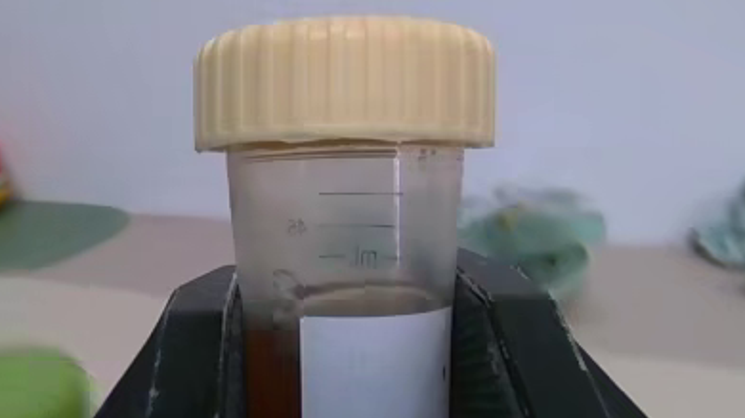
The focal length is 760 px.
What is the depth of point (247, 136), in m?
0.08
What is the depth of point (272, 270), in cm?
8.0
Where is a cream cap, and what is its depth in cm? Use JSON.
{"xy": [331, 77], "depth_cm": 7.2}
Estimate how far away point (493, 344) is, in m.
0.07
